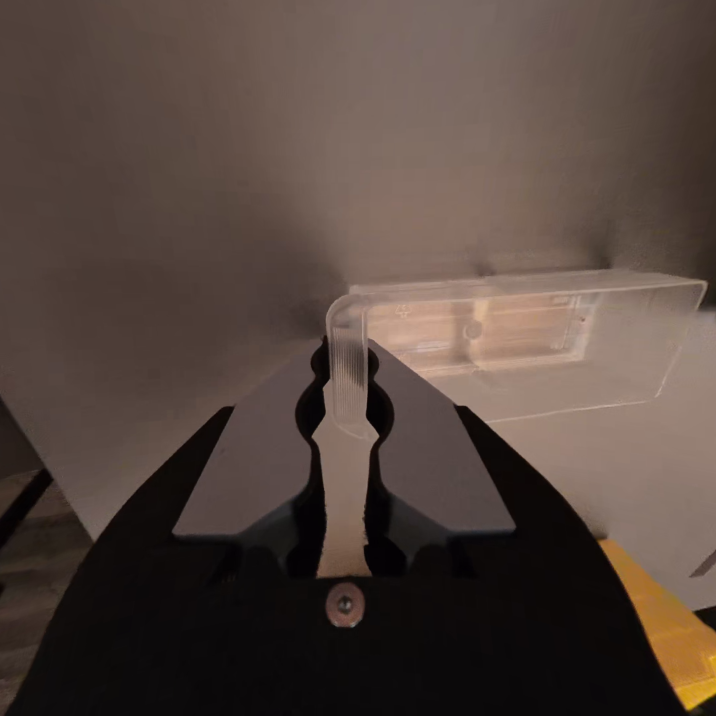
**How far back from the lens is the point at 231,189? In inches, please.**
4.8 in.

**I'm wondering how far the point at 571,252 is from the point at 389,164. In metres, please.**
0.098 m.

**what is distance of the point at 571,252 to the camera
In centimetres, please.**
16.4 cm.

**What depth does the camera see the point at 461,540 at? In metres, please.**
0.062 m.

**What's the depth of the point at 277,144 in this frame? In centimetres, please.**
11.9 cm.

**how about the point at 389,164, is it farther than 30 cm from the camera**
No.

